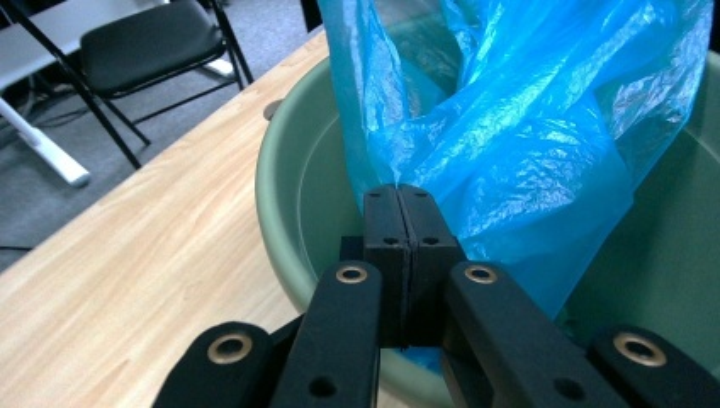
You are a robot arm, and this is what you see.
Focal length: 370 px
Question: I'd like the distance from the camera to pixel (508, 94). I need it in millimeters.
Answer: About 142 millimeters.

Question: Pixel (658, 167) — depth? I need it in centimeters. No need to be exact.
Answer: About 19 centimeters.

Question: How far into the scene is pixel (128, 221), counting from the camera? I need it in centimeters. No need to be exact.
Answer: About 41 centimeters.

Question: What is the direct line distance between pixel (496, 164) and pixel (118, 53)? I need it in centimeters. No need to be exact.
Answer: About 121 centimeters.

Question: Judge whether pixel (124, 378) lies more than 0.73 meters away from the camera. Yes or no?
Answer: No.

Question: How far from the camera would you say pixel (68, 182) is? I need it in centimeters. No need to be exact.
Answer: About 133 centimeters.

